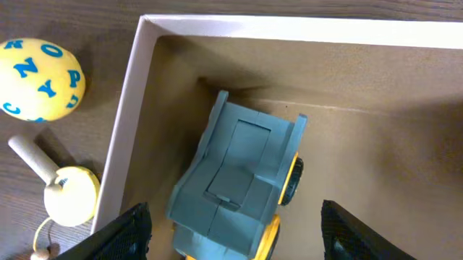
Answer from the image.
If a waterline drawn on the image rose steadily from its bottom edge, which of the ball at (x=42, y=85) or the wooden handle would it reach first? Return JSON. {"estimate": "the wooden handle"}
Would swinging the camera left bring the wooden handle closer to the middle of the image? Return JSON. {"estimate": "yes"}
I want to add a text label beside the wooden handle on its side facing the gripper. Should it go to the right or left of the wooden handle? Return JSON. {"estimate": "right"}
